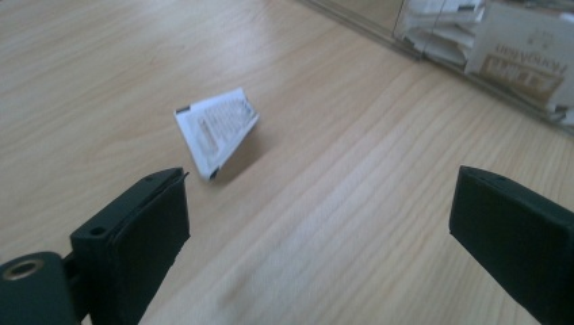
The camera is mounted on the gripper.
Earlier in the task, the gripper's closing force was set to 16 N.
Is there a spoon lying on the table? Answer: No, there is no spoon on the table.
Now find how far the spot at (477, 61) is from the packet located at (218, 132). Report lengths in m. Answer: 0.179 m
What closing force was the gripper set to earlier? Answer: 16 N
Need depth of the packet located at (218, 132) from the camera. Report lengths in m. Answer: 0.183 m
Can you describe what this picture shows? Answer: Two dark gripper fingers are over a light wood-grain table with a small white printed packet on it, and a clear container holding more packets is at the upper right.
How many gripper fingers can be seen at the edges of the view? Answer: Two fingers
